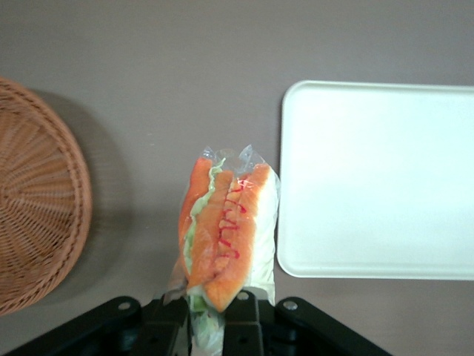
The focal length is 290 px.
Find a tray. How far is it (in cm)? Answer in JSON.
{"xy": [377, 179], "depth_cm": 39.8}
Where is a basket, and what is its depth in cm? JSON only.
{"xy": [34, 215], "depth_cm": 37.2}
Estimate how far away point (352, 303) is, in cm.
41.3
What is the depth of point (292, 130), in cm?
38.9
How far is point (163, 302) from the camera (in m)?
0.113
